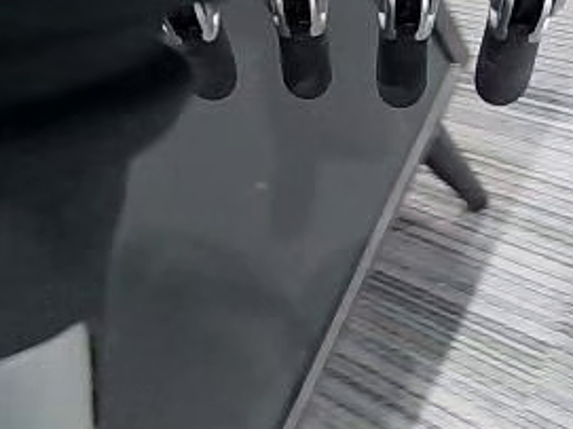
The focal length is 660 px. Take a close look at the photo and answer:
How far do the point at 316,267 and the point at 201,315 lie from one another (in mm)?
92

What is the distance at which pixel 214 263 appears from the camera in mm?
320

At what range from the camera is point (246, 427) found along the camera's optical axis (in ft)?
1.285

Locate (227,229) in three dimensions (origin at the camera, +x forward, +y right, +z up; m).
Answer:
(0.320, -0.028, -0.007)

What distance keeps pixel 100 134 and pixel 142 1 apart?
0.044 feet

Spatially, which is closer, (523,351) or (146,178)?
(146,178)

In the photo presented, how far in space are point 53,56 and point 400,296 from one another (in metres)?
0.632

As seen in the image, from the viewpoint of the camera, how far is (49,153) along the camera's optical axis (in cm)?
6.5

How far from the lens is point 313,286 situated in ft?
1.308

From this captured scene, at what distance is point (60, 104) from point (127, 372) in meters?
0.255

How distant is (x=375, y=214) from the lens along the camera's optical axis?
1.423 feet

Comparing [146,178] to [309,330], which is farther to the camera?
[309,330]

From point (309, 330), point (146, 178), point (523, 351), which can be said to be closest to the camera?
point (146, 178)

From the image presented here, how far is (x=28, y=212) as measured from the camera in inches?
2.60

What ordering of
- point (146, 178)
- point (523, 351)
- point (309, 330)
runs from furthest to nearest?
point (523, 351), point (309, 330), point (146, 178)

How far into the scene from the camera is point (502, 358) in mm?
597

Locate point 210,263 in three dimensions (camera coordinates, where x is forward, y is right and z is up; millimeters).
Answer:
(319, -36, -23)

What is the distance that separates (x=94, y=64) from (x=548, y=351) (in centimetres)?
58.9

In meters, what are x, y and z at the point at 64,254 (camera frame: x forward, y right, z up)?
(0.071, -0.023, -0.004)

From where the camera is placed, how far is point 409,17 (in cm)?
16.5

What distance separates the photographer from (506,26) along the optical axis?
156 millimetres

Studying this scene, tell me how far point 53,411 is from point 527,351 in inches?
22.74
